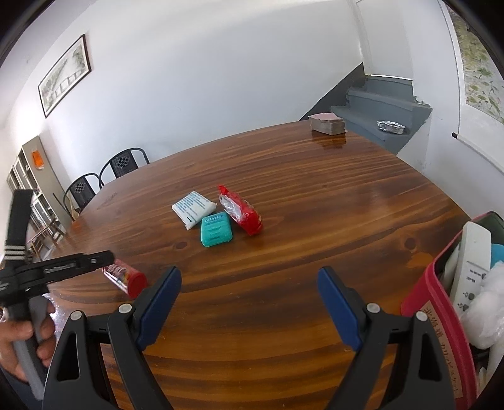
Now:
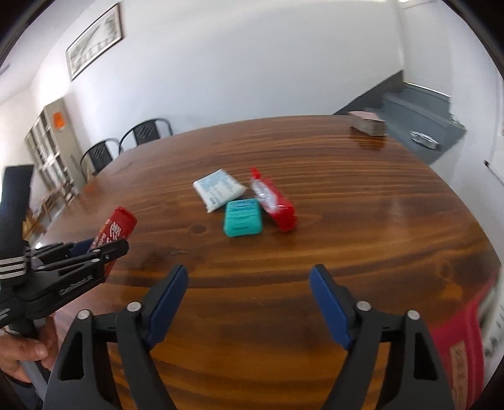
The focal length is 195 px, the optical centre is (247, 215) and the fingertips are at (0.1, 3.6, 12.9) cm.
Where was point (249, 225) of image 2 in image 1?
[221, 234]
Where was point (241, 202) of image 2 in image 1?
[213, 216]
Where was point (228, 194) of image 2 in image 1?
[202, 211]
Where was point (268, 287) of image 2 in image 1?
[243, 282]
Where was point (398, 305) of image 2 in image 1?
[364, 280]
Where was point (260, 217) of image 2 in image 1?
[229, 226]
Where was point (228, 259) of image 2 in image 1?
[207, 265]
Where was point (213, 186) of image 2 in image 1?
[189, 206]
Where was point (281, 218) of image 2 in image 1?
[247, 224]
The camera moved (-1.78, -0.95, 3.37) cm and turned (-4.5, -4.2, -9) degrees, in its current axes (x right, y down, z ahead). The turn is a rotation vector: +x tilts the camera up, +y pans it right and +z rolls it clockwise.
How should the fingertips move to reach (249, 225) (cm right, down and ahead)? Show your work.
Match in image 1: (221, 234)
Lens distortion: small
With the camera's turn undone = (221, 234) rotated by (4.5, 4.2, 9) degrees = (234, 215)
Parallax in x = 234 - 249 = -15 px
Pixels from centre = 234 - 247 = -13 px
Depth = (focal length * move right - pixels from centre * move ahead) / parallax = (195 * (-1.78) - (-13) * 3.37) / (-15) = (-347.1 - (-43.81)) / (-15) = -303.29 / (-15) = 20.2 cm
Right of the camera = (x - centre x) * depth / focal length = (249 - 247) * 20.2 / 195 = 0.2 cm
Down from the camera = (y - centre y) * depth / focal length = (225 - 215) * 20.2 / 195 = 1.0 cm
From the fingertips = (right, down, depth) - fingertips = (0.2, 1.0, 20.2) - (0.1, 3.6, 12.9) = (0.1, -2.6, 7.3) cm
Would closing now pinch that exact spot? no
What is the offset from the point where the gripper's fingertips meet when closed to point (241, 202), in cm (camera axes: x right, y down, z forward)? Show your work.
Match in image 1: (213, 216)
Lens distortion: small
With the camera's turn undone = (213, 216) rotated by (4.5, 4.2, 9) degrees = (229, 197)
Parallax in x = 229 - 241 = -12 px
Pixels from centre = 229 - 247 = -18 px
Depth = (focal length * move right - pixels from centre * move ahead) / parallax = (195 * (-1.78) - (-18) * 3.37) / (-12) = (-347.1 - (-60.66)) / (-12) = -286.44 / (-12) = 23.9 cm
Right of the camera = (x - centre x) * depth / focal length = (241 - 247) * 23.9 / 195 = -0.7 cm
Down from the camera = (y - centre y) * depth / focal length = (202 - 215) * 23.9 / 195 = -1.6 cm
From the fingertips = (right, down, depth) - fingertips = (-0.7, -1.6, 23.9) - (0.1, 3.6, 12.9) = (-0.8, -5.2, 11.0) cm
Would closing now pinch that exact spot? no
